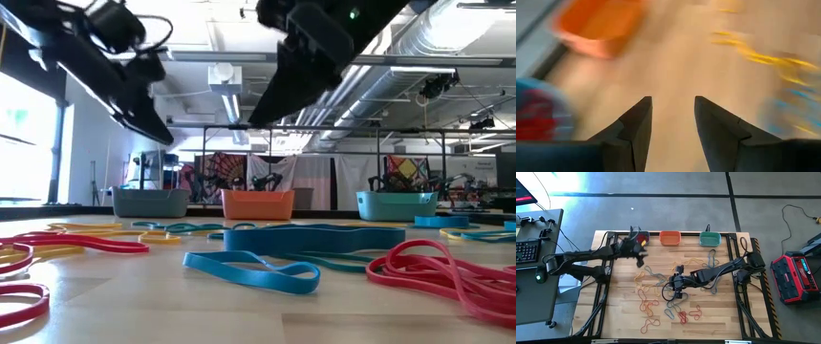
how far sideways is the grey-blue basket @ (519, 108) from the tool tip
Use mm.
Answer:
194 millimeters to the left
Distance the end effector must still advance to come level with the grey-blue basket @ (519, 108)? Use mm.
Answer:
106 millimeters
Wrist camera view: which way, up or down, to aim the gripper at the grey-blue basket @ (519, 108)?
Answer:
down
